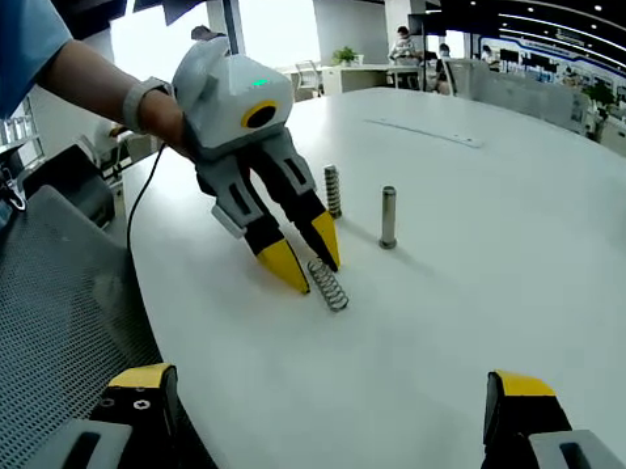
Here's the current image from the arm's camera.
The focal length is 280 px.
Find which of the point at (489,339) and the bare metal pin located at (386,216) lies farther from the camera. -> The bare metal pin located at (386,216).
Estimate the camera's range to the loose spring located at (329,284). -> Roughly 21.6 centimeters.
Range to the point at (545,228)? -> Roughly 24.1 centimeters.
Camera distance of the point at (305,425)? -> Roughly 13.6 centimeters.
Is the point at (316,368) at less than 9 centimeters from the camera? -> No.
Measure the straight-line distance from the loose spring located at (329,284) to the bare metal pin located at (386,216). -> Roughly 8.0 centimeters.
